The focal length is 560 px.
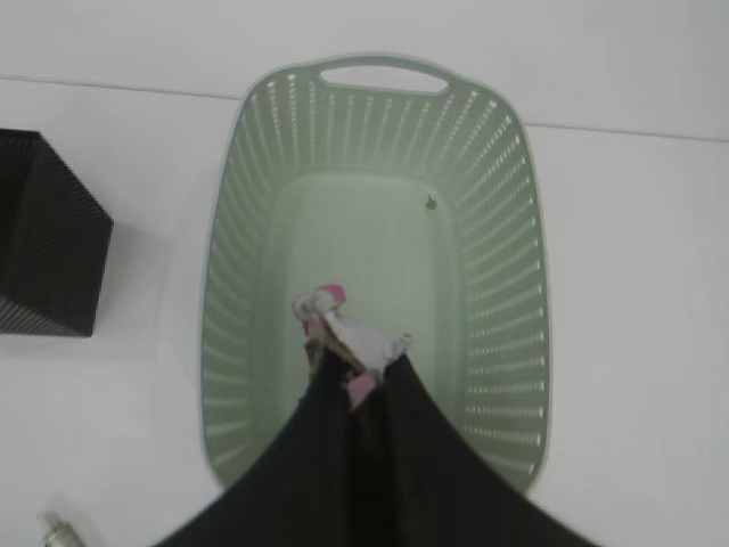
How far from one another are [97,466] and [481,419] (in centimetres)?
20.4

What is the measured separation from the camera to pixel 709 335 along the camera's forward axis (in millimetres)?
366

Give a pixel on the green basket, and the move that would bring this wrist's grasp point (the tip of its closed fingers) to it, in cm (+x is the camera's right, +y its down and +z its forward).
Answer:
(501, 343), offset (7.3, 2.3, 17.7)

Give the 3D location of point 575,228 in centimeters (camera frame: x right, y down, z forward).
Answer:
(14.1, -1.6, 37.9)

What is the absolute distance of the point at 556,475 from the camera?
12.84 inches

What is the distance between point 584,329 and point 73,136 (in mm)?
346

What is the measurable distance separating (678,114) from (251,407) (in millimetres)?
365

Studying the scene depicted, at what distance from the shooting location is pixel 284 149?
0.337 metres

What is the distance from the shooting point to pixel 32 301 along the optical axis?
0.796ft

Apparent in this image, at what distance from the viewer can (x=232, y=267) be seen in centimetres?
28.5

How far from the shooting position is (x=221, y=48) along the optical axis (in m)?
0.388

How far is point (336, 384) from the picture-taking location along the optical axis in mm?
101

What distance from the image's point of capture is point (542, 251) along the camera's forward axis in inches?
10.65

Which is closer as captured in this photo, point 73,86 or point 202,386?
point 202,386

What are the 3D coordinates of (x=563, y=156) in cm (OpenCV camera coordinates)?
(13.8, -6.7, 39.5)

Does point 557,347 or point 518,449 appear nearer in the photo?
point 518,449

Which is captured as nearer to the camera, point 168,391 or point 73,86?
point 168,391

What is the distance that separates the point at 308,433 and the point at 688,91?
44.7cm
